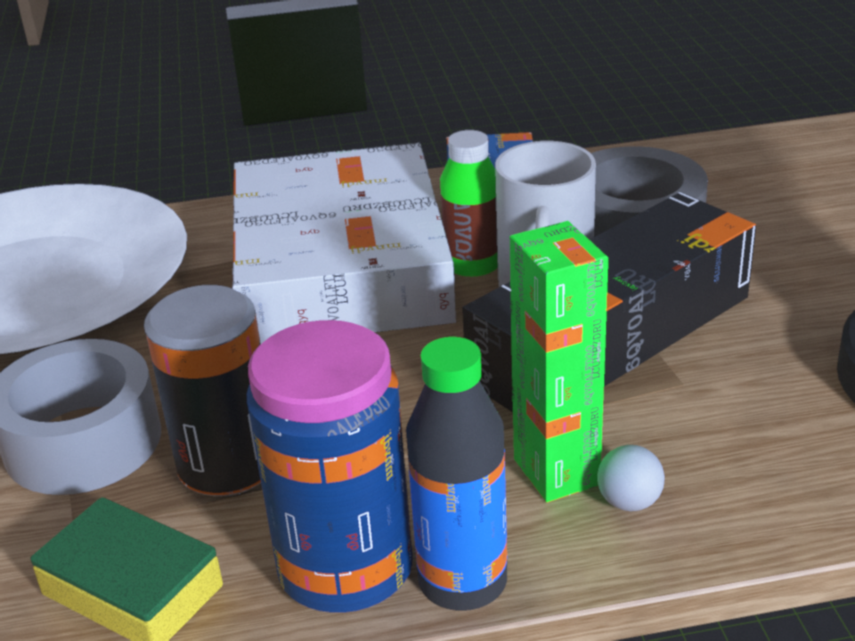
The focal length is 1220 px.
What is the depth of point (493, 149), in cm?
108.6
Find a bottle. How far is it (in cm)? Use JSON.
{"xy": [470, 205], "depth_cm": 93.4}
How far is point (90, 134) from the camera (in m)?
3.308
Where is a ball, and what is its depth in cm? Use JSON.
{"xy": [631, 477], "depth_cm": 71.9}
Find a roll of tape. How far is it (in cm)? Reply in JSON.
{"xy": [85, 440], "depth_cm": 76.3}
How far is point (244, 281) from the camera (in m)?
0.880
